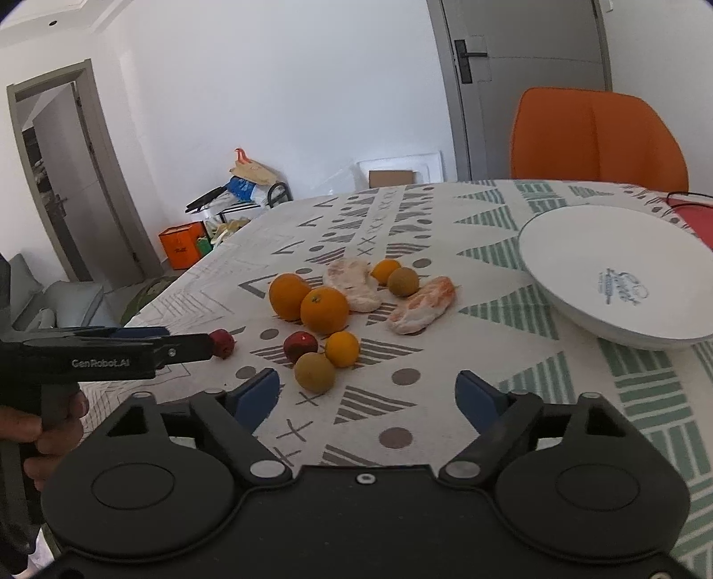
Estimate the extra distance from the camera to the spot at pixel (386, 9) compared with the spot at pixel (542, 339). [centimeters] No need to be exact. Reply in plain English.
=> The spot at pixel (386, 9) is farther by 97 centimetres.
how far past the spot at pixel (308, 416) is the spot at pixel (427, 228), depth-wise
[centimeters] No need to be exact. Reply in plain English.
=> Close to 18 centimetres.
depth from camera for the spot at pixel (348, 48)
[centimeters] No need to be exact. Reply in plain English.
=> It's about 136 centimetres away.
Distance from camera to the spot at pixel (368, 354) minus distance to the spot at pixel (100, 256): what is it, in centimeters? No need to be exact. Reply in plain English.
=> Something like -211 centimetres.
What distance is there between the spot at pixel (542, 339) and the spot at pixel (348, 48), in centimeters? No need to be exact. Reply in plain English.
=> It's about 174 centimetres.
